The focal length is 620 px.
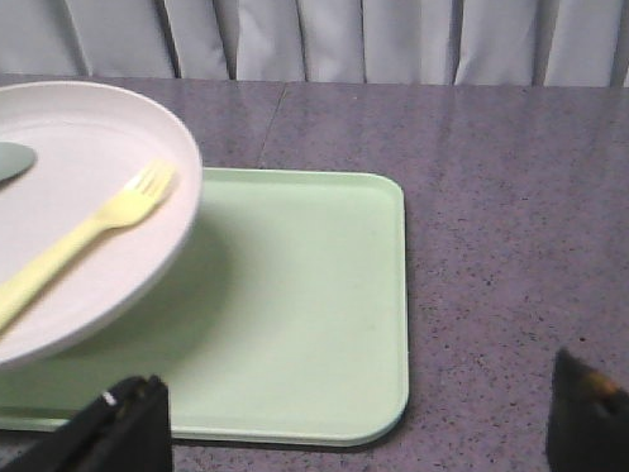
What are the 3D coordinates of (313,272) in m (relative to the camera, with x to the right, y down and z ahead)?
(-0.001, 0.025, 0.428)

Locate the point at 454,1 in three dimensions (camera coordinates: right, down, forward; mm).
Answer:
(152, -253, 677)

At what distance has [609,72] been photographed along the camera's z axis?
0.69 metres

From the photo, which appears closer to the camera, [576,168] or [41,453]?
[41,453]

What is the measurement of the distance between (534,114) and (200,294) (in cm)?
41.6

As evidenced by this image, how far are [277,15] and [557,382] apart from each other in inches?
25.50

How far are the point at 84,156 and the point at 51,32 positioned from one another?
1.212 ft

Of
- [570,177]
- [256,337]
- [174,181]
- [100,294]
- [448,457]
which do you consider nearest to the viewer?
[448,457]

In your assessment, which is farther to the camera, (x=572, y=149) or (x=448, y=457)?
(x=572, y=149)

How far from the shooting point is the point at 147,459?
106 mm

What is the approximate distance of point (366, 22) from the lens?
688mm

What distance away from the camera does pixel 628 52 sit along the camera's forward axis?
0.68 m

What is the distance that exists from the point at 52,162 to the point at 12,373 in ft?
0.49

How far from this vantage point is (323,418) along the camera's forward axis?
12.92 inches

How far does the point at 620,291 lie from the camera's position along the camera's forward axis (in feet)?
1.34

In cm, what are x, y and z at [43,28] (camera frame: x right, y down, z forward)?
(-30.5, -23.4, 72.9)

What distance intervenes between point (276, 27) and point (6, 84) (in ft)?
1.04

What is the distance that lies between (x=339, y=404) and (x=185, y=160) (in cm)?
18.4

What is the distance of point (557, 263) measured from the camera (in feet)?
1.42

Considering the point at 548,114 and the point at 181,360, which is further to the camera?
the point at 548,114

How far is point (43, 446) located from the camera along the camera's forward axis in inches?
3.50

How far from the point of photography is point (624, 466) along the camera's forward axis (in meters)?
0.09

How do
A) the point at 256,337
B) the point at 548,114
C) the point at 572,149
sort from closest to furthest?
the point at 256,337, the point at 572,149, the point at 548,114
